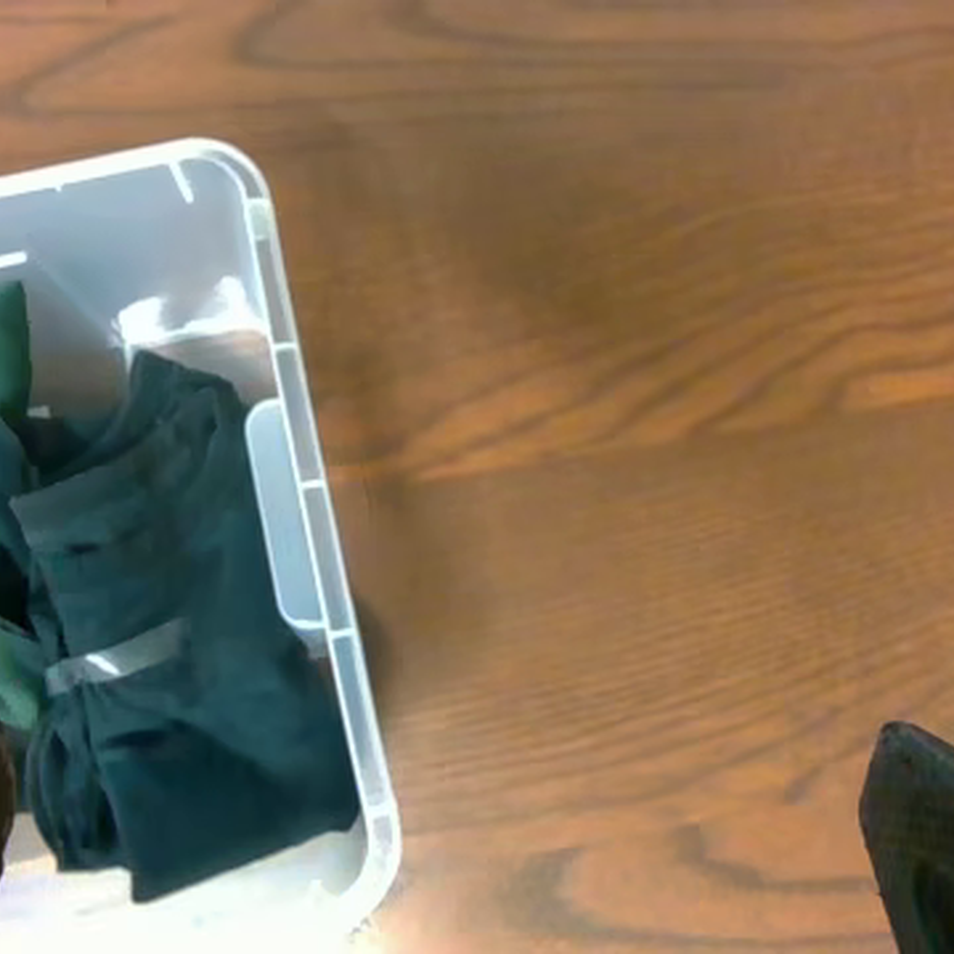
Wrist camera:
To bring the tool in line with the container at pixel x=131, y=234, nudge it left.
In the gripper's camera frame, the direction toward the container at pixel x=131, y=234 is up.
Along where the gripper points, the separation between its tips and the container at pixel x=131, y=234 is 11.4 inches.
